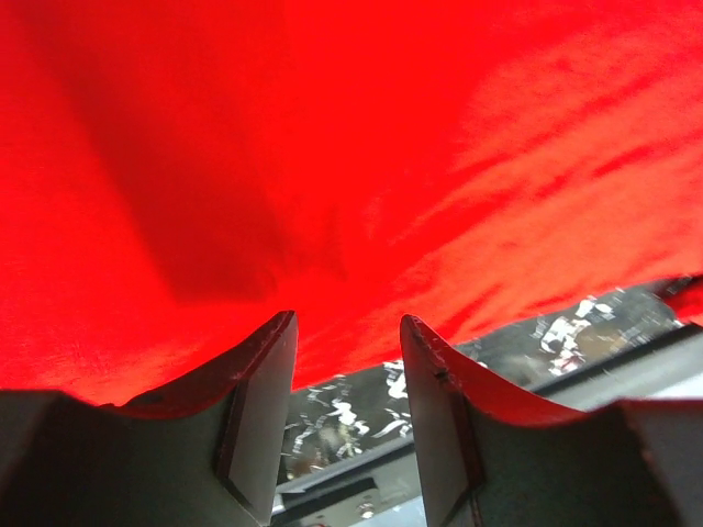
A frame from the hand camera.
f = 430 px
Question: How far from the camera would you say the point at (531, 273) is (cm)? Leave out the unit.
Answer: 20.7

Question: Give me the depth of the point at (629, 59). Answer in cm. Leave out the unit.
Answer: 13.7

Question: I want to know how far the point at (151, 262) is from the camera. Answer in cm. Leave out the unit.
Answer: 12.9

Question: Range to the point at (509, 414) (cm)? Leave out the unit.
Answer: 6.5

